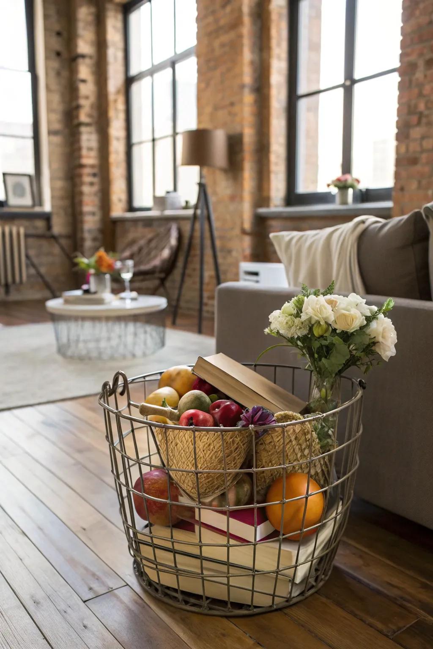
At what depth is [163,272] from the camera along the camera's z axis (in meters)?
5.53

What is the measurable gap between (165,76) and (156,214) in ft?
4.65

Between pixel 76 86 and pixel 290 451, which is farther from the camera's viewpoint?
pixel 76 86

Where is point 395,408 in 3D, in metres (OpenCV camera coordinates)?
(0.43, 0.20, 1.42)

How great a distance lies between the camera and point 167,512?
122 centimetres

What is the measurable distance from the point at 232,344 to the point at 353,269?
463 millimetres

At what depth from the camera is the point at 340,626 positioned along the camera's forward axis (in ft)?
3.80

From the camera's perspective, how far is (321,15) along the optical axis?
178 inches

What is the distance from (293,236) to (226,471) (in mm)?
1035

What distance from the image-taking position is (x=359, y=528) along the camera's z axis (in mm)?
1562

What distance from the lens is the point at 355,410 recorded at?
4.17 feet

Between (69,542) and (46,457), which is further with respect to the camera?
(46,457)

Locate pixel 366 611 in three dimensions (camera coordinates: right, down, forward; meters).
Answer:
(0.30, 0.58, 1.21)

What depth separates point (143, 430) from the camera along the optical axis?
2.30 m

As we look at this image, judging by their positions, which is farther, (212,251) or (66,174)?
(66,174)

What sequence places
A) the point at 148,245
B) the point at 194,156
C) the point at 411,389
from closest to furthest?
1. the point at 411,389
2. the point at 194,156
3. the point at 148,245

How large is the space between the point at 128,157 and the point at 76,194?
0.78m

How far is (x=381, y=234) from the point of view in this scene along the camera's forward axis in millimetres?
1608

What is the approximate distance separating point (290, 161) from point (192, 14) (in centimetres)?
195

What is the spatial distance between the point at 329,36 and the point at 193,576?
171 inches

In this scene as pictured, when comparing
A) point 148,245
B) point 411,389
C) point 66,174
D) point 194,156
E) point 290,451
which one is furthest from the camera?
point 66,174

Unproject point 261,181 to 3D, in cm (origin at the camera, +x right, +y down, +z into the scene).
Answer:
(37, -119, 495)

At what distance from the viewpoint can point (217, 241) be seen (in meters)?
5.29
